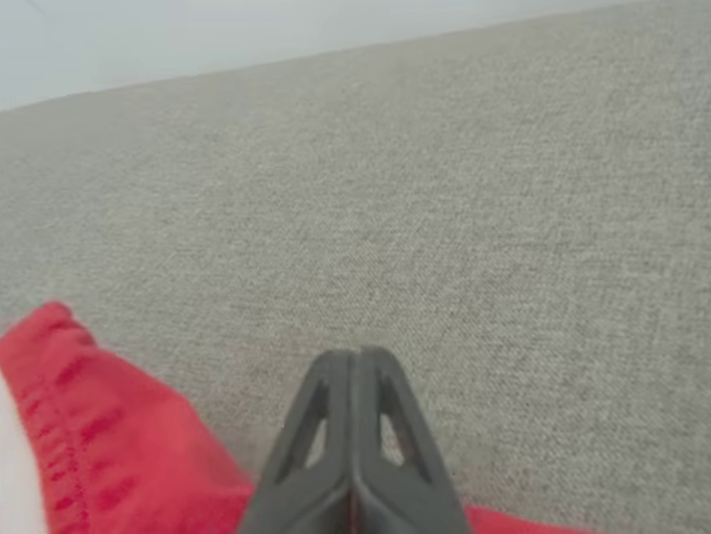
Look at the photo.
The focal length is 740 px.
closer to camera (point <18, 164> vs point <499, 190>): Point <499, 190>.
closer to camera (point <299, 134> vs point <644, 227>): Point <644, 227>.
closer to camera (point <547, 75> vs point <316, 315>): Point <316, 315>.
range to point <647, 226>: 16.1 centimetres.
